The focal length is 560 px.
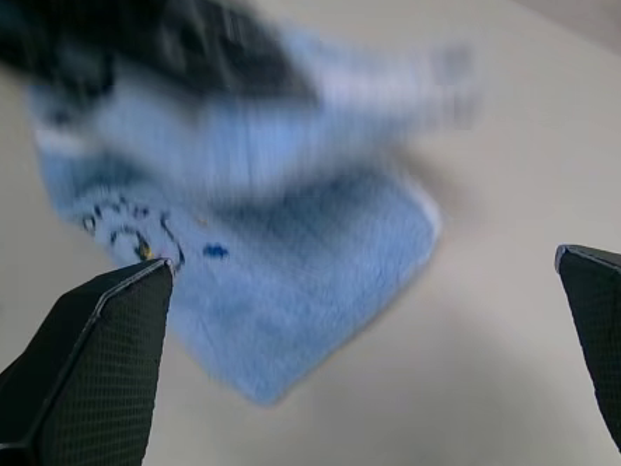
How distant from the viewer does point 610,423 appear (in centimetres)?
8.6

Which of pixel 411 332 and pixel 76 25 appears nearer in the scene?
pixel 76 25

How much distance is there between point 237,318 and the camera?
0.219 meters

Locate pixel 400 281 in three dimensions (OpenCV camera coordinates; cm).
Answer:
(3.9, 2.2, 24.2)

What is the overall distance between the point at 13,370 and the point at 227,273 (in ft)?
0.548

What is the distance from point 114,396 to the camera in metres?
0.074

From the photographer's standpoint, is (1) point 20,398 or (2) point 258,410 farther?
(2) point 258,410

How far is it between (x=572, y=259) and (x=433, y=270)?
156 millimetres

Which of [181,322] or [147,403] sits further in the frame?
[181,322]

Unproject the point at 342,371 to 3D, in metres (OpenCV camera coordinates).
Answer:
(0.013, 0.054, 0.213)

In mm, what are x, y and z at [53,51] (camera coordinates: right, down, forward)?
(-72, -51, 157)

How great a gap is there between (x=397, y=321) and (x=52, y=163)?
168mm

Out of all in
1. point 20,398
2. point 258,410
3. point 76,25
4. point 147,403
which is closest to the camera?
point 20,398

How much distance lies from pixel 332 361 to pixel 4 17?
15.6 cm

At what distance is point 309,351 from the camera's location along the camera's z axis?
214 mm

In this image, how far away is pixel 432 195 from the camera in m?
0.290

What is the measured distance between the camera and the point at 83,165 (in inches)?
9.84

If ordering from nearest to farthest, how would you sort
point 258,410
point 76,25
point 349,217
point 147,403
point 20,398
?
point 20,398 < point 147,403 < point 76,25 < point 258,410 < point 349,217

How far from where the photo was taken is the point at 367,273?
24.1cm

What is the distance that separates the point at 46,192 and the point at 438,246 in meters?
0.186

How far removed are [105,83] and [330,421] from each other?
13.5 cm

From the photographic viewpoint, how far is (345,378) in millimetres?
211

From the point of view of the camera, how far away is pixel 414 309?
0.776ft
